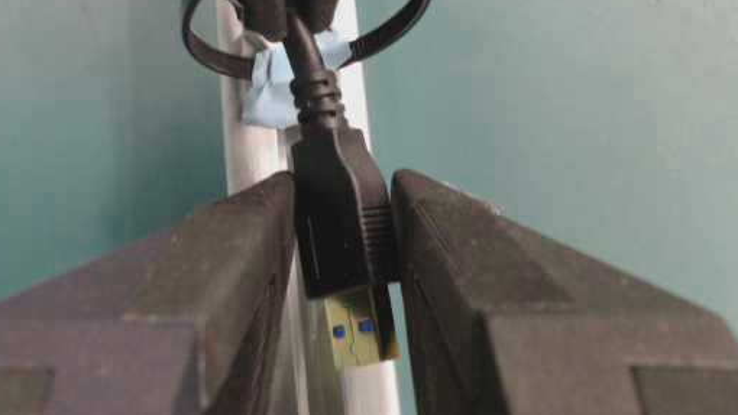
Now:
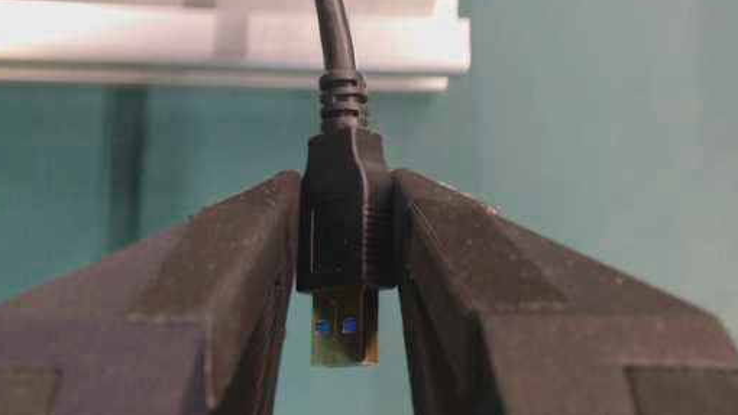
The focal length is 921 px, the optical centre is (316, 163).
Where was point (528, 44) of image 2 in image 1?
out of view
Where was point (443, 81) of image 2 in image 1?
out of view
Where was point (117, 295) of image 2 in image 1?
on the gripper
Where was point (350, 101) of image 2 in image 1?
moved
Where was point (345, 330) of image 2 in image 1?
moved
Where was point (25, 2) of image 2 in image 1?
out of view
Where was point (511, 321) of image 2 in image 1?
on the gripper
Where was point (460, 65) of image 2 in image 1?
out of view
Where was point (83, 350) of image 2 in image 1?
on the gripper
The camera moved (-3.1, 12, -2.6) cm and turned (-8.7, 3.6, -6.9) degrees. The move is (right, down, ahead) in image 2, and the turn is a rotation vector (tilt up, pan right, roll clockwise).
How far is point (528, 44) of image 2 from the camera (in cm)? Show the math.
Same point in image 1: out of view, so can't triangulate
Depth ≈ 22.7 cm
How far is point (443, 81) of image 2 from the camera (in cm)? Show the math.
Same point in image 1: out of view, so can't triangulate
Depth ≈ 21.5 cm
